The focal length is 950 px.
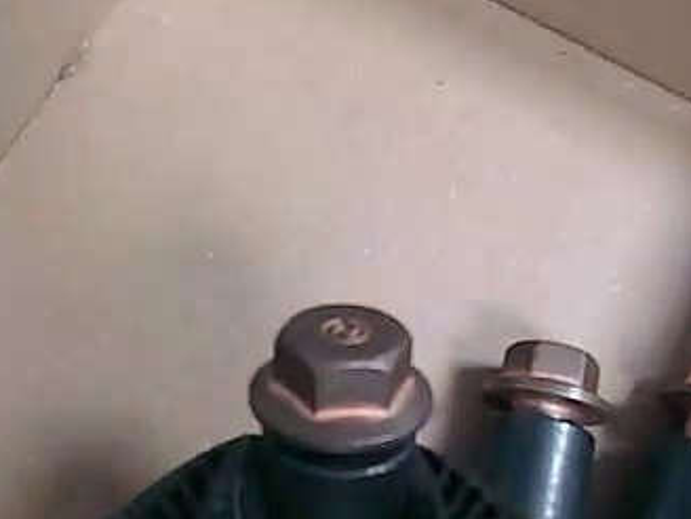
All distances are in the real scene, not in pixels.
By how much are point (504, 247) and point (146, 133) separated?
0.236 ft

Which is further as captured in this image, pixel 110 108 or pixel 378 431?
pixel 110 108

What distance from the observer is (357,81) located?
19.4cm

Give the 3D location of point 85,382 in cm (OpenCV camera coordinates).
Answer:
(-4.5, 2.1, 16.4)

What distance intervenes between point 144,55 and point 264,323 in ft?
0.199

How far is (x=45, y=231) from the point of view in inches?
6.92

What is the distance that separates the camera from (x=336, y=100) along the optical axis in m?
0.192

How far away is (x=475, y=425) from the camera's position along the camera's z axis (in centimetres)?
16.7

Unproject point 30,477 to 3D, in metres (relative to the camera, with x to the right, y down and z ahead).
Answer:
(-0.052, 0.036, 0.157)

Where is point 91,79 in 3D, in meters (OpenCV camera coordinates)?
(-0.049, -0.035, 0.189)

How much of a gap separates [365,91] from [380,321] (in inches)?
3.50

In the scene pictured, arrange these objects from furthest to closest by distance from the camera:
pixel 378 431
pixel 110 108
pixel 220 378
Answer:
1. pixel 110 108
2. pixel 220 378
3. pixel 378 431

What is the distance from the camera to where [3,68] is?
170mm

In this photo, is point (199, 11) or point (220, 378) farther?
point (199, 11)

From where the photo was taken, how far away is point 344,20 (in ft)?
0.654

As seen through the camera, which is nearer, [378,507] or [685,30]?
[378,507]

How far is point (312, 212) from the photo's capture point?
0.596 feet

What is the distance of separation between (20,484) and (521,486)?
82 millimetres

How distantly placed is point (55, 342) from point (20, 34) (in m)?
0.054

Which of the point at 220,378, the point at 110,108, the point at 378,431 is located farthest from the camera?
the point at 110,108

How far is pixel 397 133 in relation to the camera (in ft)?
0.623

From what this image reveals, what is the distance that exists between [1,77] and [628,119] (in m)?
0.121

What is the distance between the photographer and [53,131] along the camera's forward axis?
18.4cm
